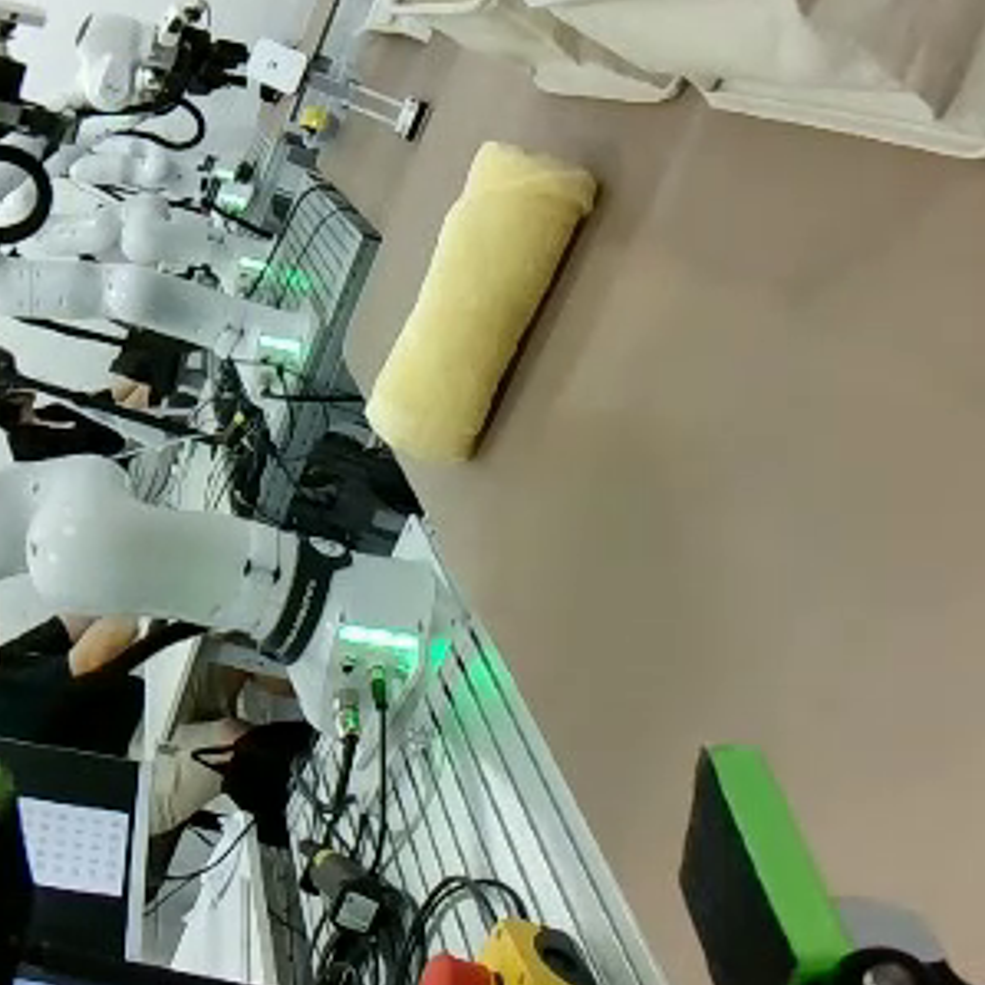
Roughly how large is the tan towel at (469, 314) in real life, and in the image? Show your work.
Actual size ≈ 21.1 cm
Edges: (404, 451), (545, 157)
Size in the image = √((545 − 404)² + (451 − 157)²) = 326 px
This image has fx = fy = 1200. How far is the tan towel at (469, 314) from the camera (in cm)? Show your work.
Depth = focal length × actual size ÷ size in the image = 1200 × 21.1 ÷ 326 = 77.7 cm
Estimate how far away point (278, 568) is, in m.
1.123
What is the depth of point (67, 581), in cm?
100.8
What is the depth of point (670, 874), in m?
0.451
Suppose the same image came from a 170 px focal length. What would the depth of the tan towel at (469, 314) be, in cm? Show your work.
Depth = focal length × actual size ÷ size in the image = 170 × 21.1 ÷ 326 = 11.0 cm
